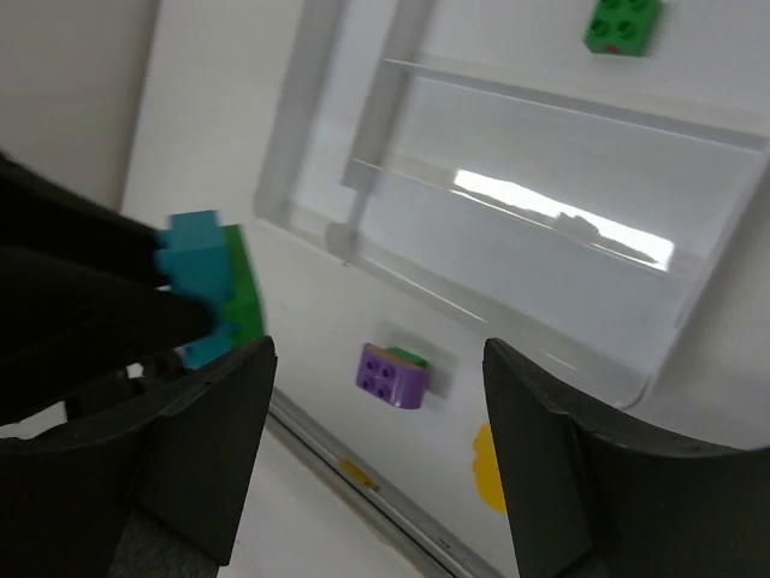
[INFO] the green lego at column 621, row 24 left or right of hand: right
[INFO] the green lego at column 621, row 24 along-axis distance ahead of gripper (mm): 214
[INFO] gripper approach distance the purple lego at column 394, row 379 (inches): 3.7
